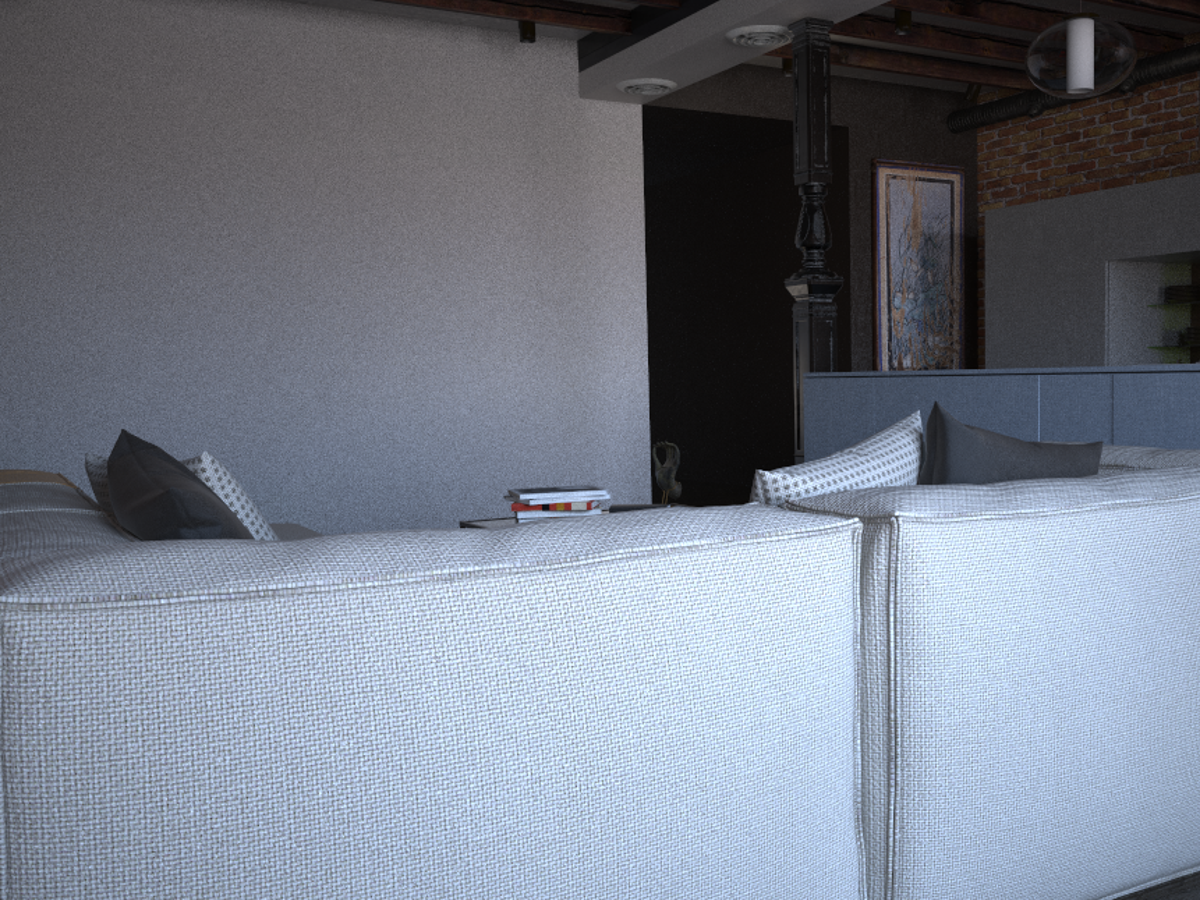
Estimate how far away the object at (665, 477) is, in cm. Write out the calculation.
Opposite edges: (665, 441), (668, 503)
Actual size ≈ 20.2 cm
Size in the image = √((668 - 665)² + (503 - 441)²) = 62 px
Focal length ≈ 1240 px
Distance = focal length × actual size / size in the image = 1240 × 20.2 / 62 = 404.0 cm
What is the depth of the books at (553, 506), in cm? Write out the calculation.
Opposite edges: (510, 508), (607, 505)
Actual size ≈ 29.2 cm
Size in the image = √((607 - 510)² + (508 - 505)²) = 97 px
Distance = focal length × actual size / size in the image = 1240 × 29.2 / 97 = 373.3 cm
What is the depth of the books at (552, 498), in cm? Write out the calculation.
Opposite edges: (506, 498), (611, 496)
Actual size ≈ 31.7 cm
Size in the image = √((611 - 506)² + (498 - 496)²) = 105 px
Distance = focal length × actual size / size in the image = 1240 × 31.7 / 105 = 374.4 cm
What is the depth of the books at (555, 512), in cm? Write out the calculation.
Opposite edges: (512, 509), (610, 508)
Actual size ≈ 29.8 cm
Size in the image = √((610 - 512)² + (509 - 508)²) = 98 px
Distance = focal length × actual size / size in the image = 1240 × 29.8 / 98 = 377.1 cm
